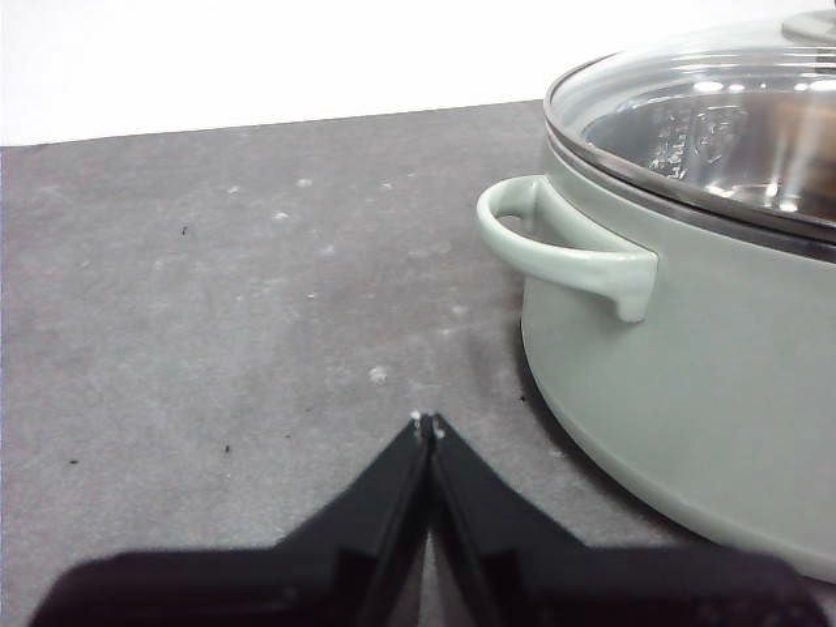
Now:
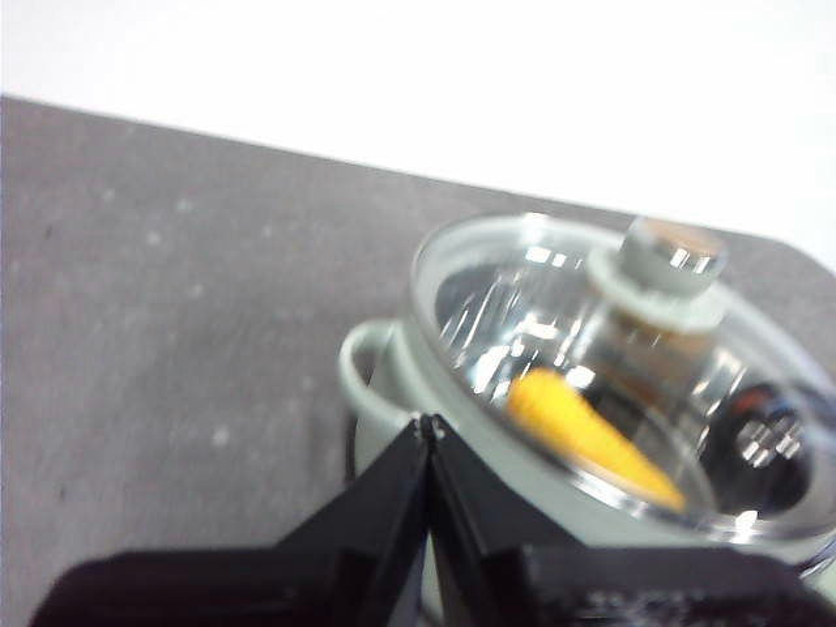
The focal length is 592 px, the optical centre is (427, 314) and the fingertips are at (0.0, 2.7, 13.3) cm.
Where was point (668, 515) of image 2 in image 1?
out of view
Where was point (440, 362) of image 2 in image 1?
[614, 173]
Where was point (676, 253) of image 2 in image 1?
out of view
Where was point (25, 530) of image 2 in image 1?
[194, 490]
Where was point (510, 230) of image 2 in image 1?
[660, 53]
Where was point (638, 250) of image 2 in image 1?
out of view
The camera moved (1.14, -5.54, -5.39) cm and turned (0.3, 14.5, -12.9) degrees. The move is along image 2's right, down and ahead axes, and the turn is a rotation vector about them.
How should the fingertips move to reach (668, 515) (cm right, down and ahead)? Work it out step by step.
Same point in image 1: out of view, so can't triangulate
Estimated depth ~ 21.5 cm
Right of the camera = (x - centre x) * depth / focal length = (668 - 427) * 21.5 / 592 = 8.8 cm
Down from the camera = (y - centre y) * depth / focal length = (515 - 314) * 21.5 / 592 = 7.3 cm
From the fingertips = (right, down, depth) - fingertips = (8.8, 7.3, 21.5) - (0.0, 2.7, 13.3) = (8.8, 4.6, 8.2) cm
If I closed now, would that point be between the fingertips? no
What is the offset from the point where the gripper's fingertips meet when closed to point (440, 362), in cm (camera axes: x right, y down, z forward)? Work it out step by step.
Same point in image 1: (614, 173)
Lens distortion: small
Corrected for the turn = (614, 173) rotated by (-0.3, -14.5, 12.9) degrees = (484, 210)
Parallax in y = 210 - 362 = -152 px
Pixels from centre = 210 - 314 = -104 px
Depth = (focal length * move down - pixels from centre * move ahead) / parallax = (592 * (-5.54) - (-104) * (-5.39)) / (-152) = (-3279.68 - 560.56) / (-152) = -3840.24 / (-152) = 25.3 cm
Right of the camera = (x - centre x) * depth / focal length = (440 - 427) * 25.3 / 592 = 0.6 cm
Down from the camera = (y - centre y) * depth / focal length = (362 - 314) * 25.3 / 592 = 2.1 cm
From the fingertips = (right, down, depth) - fingertips = (0.6, 2.1, 25.3) - (0.0, 2.7, 13.3) = (0.6, -0.6, 12.0) cm
If I closed now, would that point be between the fingertips? no
